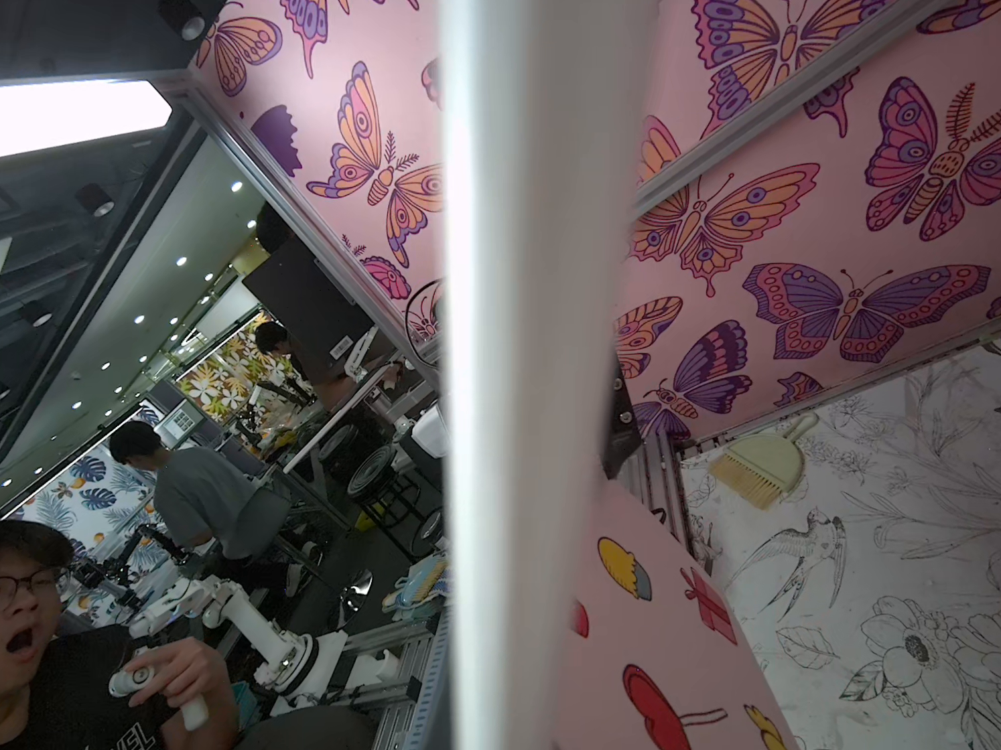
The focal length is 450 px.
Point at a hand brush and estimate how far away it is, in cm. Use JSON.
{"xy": [758, 466], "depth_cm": 67.1}
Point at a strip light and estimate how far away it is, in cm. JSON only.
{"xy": [74, 112], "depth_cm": 50.8}
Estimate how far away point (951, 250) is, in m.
0.600
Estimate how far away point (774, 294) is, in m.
0.676
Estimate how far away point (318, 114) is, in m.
0.684
